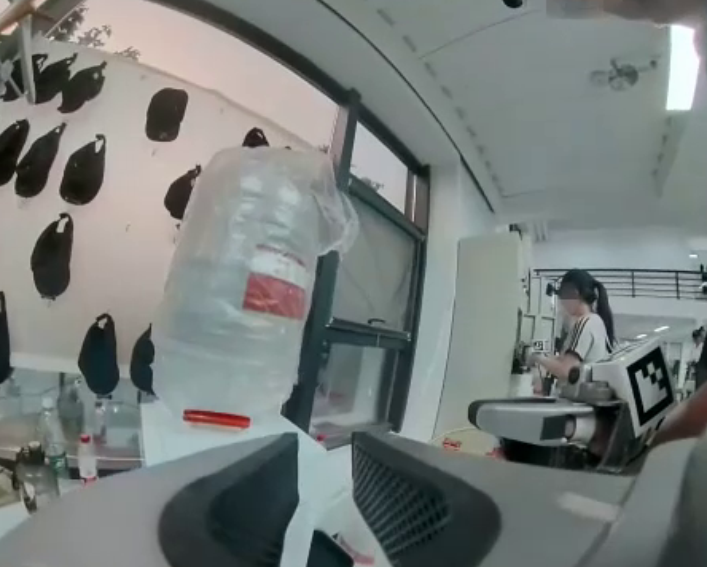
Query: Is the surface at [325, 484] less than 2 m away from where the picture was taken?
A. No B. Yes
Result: B.
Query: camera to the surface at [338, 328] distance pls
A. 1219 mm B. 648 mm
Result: A.
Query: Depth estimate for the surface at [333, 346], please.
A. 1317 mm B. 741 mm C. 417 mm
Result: A.
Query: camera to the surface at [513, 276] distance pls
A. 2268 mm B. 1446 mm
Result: B.
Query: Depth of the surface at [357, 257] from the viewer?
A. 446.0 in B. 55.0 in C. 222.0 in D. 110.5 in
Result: B.
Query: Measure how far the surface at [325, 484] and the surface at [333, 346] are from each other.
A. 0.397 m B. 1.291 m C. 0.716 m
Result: C.
